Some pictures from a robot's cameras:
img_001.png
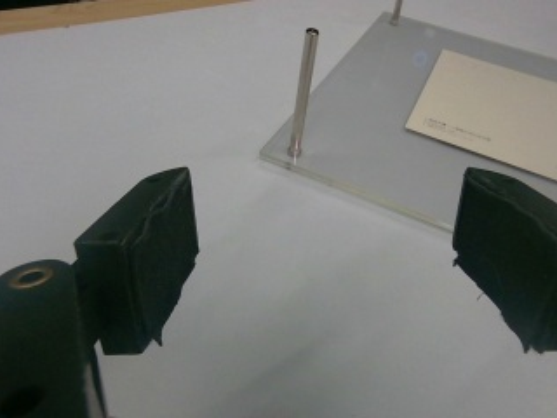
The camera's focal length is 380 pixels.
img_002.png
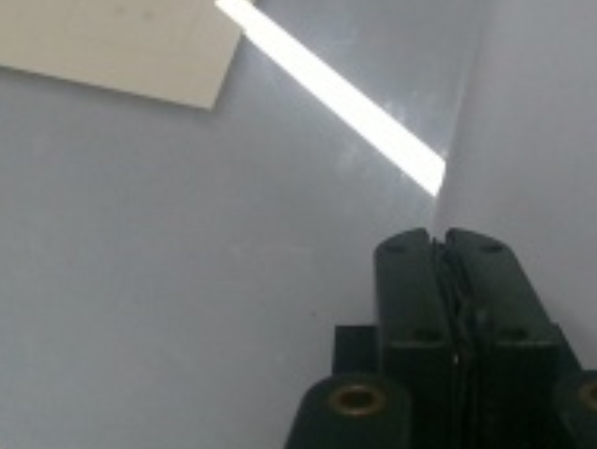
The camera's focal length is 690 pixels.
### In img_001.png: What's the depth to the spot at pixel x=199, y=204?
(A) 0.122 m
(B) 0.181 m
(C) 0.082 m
(B)

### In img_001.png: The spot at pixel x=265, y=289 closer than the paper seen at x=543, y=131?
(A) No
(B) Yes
(B)

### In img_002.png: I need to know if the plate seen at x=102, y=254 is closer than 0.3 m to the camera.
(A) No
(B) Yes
(B)

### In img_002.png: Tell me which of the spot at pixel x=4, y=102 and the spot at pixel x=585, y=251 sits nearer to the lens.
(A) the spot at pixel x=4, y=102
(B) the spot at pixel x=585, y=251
(B)

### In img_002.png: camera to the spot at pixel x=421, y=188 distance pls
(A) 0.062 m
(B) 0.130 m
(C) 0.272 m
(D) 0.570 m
(B)

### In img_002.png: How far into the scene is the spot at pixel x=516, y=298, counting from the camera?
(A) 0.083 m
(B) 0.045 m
(A)

